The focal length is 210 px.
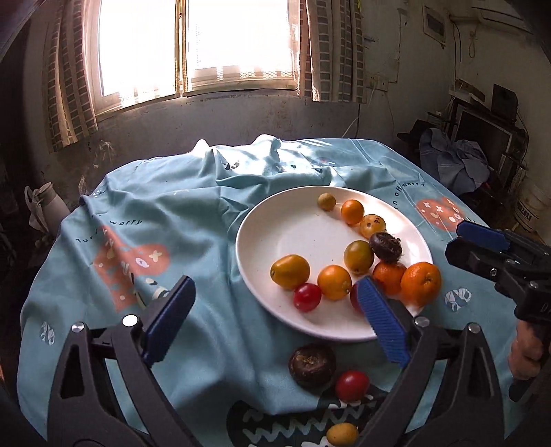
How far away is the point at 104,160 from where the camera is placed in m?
0.722

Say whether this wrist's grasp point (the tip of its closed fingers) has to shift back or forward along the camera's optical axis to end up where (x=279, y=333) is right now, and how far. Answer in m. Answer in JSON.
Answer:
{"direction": "forward", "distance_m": 0.056}

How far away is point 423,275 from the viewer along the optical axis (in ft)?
0.523

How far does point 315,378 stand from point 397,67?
1.444 metres

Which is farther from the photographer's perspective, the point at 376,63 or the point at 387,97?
the point at 387,97

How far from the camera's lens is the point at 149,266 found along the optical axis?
0.221 meters

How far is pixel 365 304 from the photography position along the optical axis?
100mm

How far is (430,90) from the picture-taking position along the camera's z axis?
3.074 ft

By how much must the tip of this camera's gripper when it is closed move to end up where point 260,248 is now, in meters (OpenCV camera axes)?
(-0.019, 0.004, 0.134)

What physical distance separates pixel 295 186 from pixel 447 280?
29.0 centimetres

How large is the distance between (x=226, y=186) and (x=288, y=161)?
181mm

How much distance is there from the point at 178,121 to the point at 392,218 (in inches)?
37.81

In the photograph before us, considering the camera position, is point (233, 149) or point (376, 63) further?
point (376, 63)

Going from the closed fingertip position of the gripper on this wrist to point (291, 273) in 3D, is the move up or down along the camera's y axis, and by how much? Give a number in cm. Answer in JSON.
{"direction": "down", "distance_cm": 2.1}

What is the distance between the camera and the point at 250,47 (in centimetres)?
73.1

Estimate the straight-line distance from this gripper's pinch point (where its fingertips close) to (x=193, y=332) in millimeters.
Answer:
100

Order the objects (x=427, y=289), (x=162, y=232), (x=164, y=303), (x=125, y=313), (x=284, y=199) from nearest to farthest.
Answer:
(x=164, y=303) < (x=427, y=289) < (x=125, y=313) < (x=162, y=232) < (x=284, y=199)

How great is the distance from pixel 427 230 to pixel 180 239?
385 millimetres

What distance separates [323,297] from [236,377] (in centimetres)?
12.6

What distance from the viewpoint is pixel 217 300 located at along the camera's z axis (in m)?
0.200

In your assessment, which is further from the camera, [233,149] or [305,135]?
[305,135]

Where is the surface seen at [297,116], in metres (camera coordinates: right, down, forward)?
(0.110, -0.519, 0.986)

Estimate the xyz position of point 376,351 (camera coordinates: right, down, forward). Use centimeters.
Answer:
(10.2, 13.4, 16.4)

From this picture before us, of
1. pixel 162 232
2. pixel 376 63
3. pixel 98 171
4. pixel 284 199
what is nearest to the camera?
pixel 162 232

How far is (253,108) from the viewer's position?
3.000ft

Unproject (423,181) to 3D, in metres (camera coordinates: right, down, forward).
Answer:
(0.355, -0.089, 0.413)

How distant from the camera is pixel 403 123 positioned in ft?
3.562
